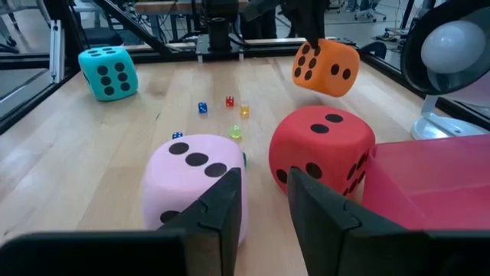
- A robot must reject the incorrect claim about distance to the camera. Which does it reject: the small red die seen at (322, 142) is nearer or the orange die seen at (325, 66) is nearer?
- The orange die is nearer.
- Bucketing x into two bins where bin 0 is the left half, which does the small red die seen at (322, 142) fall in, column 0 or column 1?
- Column 1.
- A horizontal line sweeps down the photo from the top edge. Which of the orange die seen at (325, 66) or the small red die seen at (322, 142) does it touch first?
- The orange die.
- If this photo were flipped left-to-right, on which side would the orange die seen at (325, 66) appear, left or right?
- Left.
